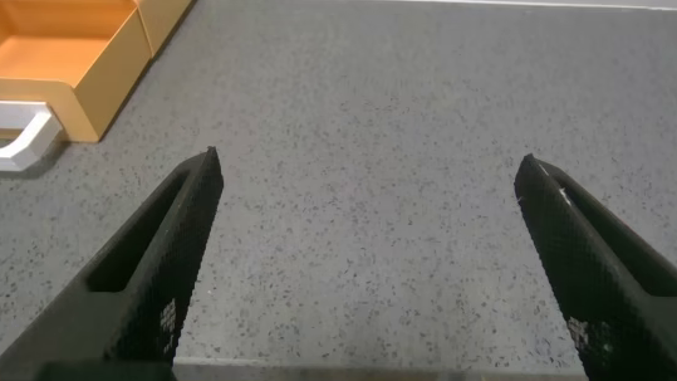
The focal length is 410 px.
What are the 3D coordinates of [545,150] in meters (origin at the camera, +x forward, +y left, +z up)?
(0.395, -0.202, 0.039)

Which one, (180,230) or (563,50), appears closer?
(180,230)

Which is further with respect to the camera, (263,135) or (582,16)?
(582,16)

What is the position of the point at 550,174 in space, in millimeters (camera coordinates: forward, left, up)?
(105, -55, 4)

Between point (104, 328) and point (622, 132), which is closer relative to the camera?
point (104, 328)

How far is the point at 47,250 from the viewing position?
0.308 meters

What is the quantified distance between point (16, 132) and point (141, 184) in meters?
0.155

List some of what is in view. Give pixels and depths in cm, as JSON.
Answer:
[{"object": "drawer", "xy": [40, 48], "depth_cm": 48.9}]

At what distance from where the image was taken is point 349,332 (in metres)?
0.267

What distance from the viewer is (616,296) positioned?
7.7 centimetres

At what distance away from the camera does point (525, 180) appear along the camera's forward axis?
0.379 ft

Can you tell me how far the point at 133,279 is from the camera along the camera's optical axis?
0.248ft

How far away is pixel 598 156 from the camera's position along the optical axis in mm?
391

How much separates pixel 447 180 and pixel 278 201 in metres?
0.151

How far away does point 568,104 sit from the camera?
1.471ft

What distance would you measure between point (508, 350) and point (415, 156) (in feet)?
0.611

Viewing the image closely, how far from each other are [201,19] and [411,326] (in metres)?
0.511

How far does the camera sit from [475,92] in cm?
46.0
